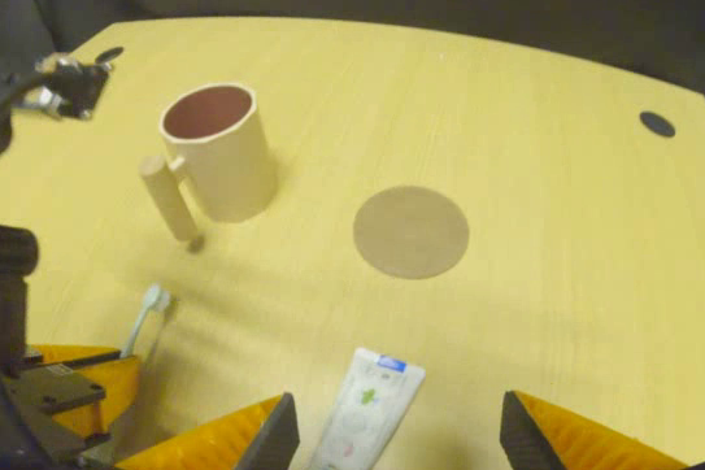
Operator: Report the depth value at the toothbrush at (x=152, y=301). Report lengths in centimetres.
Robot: 24.9 centimetres
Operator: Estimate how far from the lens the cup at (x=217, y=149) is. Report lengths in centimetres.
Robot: 25.7 centimetres
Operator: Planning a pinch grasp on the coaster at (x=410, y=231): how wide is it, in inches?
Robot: 3.6 inches
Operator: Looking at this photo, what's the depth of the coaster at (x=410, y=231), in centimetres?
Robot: 32.7 centimetres
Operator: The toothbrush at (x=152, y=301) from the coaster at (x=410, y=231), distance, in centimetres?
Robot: 20.5 centimetres
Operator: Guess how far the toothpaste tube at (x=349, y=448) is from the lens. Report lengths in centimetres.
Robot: 20.5 centimetres
